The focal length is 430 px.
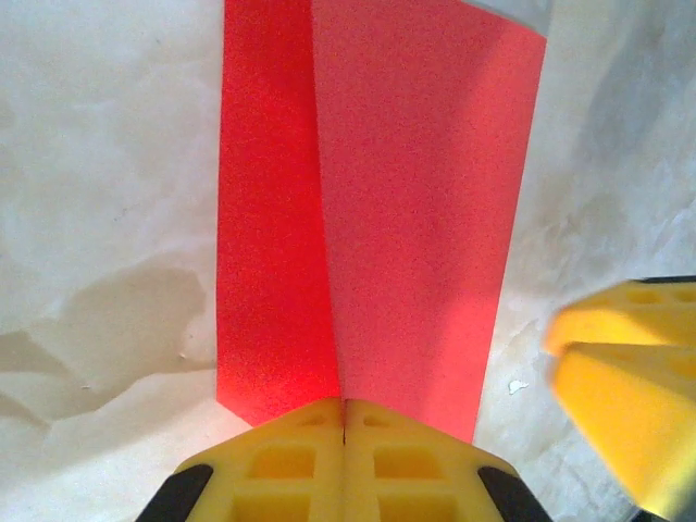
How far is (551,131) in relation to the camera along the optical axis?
147mm

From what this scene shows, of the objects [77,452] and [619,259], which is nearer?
[77,452]

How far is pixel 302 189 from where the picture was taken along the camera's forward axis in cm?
9.4

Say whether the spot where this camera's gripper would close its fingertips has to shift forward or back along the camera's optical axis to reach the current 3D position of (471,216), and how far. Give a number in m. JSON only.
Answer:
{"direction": "forward", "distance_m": 0.037}

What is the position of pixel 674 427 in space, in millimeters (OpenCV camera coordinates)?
(72, 35, 91)

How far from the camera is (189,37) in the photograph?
0.07 meters

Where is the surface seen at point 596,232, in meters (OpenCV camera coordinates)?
(0.113, -0.014, 0.187)

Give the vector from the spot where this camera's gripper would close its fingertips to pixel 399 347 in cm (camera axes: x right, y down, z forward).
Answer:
(1.6, -1.0, 3.2)

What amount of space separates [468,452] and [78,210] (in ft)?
0.25

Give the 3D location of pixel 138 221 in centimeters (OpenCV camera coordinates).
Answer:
(-3.7, -0.8, 7.9)

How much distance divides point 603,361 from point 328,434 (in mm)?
75

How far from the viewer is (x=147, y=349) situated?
3.41 inches

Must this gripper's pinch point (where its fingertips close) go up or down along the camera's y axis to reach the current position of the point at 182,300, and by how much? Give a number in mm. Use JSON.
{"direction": "up", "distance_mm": 27}

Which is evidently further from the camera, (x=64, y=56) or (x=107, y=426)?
(x=107, y=426)

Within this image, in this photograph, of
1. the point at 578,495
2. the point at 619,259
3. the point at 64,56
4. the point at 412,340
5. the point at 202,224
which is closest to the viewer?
the point at 64,56

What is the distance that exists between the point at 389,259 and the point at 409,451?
0.05 meters

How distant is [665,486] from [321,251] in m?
0.09

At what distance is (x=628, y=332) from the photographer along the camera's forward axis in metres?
0.13

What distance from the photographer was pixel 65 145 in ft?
0.23

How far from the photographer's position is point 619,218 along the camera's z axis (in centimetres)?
19.7

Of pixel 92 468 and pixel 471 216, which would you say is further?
pixel 471 216

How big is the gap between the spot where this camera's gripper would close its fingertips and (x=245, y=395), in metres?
0.03

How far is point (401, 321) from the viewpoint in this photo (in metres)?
0.12

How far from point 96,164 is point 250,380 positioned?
57 mm

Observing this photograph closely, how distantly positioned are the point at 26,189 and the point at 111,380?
0.127 feet

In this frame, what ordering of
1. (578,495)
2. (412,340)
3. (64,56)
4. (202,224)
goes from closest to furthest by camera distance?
(64,56), (202,224), (412,340), (578,495)

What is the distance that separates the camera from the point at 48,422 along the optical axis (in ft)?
0.26
